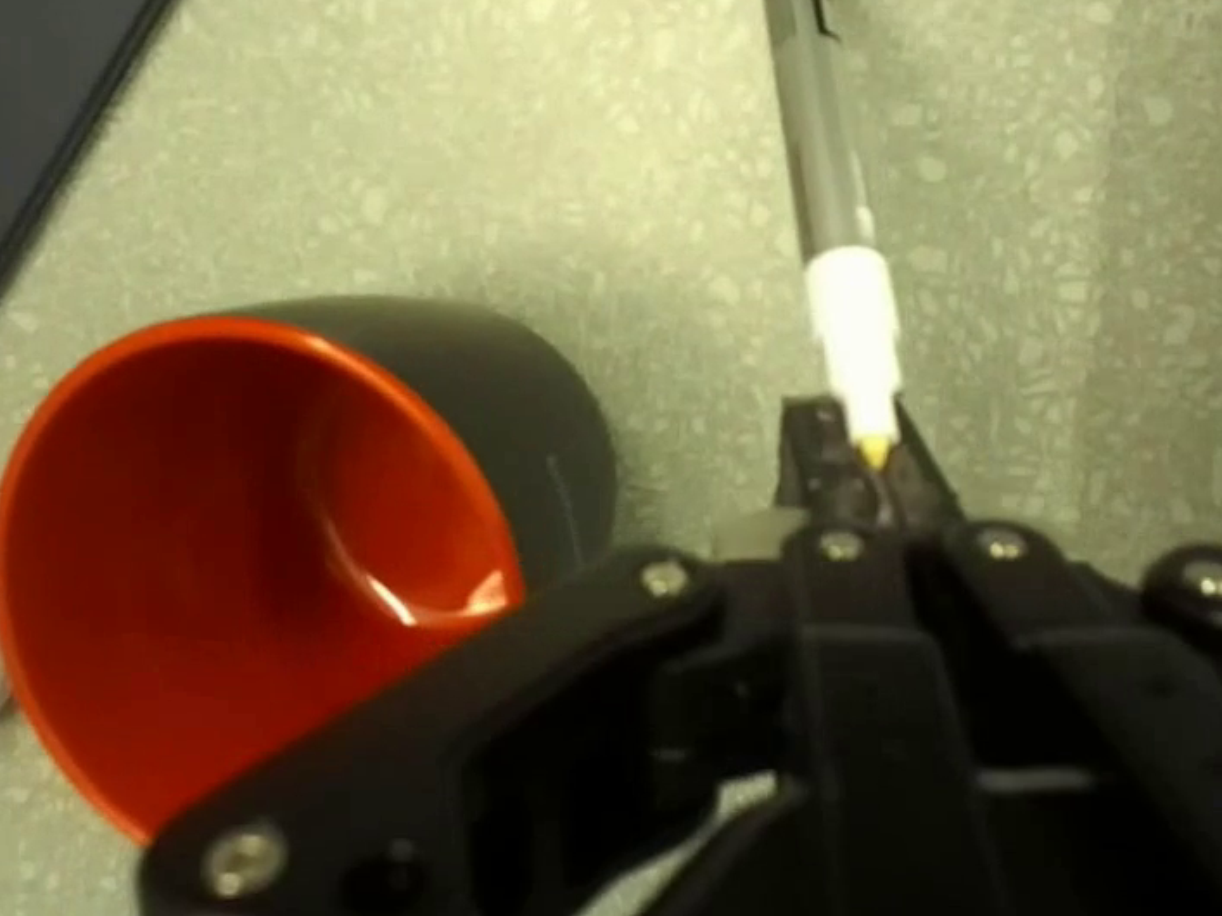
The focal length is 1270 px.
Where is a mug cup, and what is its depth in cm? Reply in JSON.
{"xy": [241, 569], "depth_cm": 25.0}
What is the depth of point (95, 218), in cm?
28.3
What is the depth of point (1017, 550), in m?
0.126
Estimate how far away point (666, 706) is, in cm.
11.9
